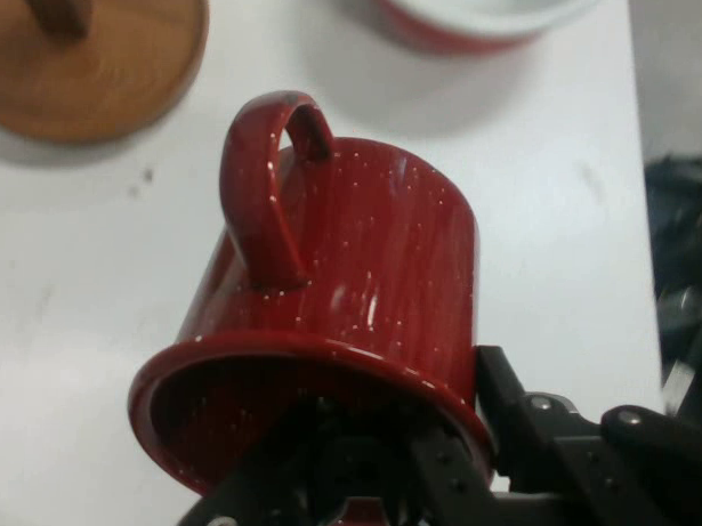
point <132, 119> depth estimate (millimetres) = 364
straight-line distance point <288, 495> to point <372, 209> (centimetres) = 6.5
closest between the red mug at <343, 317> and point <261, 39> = red mug at <343, 317>
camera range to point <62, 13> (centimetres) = 34.3
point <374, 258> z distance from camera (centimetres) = 14.2
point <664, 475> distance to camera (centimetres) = 12.7
